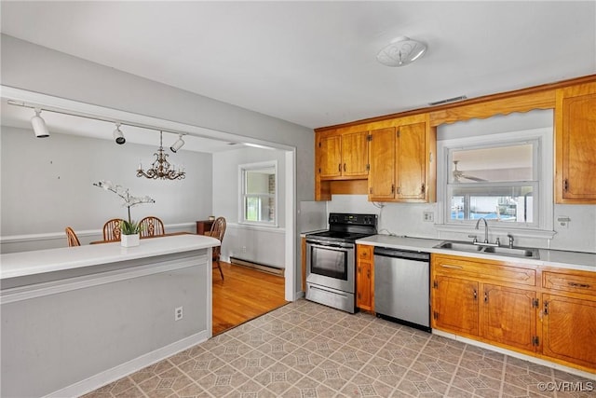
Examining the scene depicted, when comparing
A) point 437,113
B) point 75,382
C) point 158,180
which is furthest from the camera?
point 158,180

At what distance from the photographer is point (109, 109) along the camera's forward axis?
7.34ft

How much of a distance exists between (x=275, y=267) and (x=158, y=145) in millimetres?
3558

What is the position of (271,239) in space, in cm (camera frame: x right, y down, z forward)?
(-53, 79, 559)

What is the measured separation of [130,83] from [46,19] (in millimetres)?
718

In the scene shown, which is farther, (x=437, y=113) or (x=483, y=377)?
(x=437, y=113)

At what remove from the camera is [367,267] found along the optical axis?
349 cm

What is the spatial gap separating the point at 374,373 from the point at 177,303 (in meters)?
1.91

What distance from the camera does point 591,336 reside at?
224 centimetres

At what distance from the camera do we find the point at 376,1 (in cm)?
150

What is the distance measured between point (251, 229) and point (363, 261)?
301 centimetres

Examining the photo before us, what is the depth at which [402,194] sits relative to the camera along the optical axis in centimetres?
354

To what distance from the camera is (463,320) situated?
2.84 meters

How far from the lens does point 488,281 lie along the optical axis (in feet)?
8.81

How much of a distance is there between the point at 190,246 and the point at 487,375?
2829 millimetres

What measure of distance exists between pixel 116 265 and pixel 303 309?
2.27 m

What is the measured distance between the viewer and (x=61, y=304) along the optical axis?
2086 millimetres

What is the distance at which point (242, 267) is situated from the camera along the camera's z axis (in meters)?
5.95

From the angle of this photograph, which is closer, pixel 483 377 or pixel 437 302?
pixel 483 377

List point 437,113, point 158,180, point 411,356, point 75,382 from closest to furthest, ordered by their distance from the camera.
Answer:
1. point 75,382
2. point 411,356
3. point 437,113
4. point 158,180

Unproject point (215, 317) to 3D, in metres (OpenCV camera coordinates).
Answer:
(-1.02, 1.46, 3.49)

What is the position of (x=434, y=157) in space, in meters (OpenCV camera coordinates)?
(1.65, -0.51, 3.41)

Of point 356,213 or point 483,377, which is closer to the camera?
point 483,377
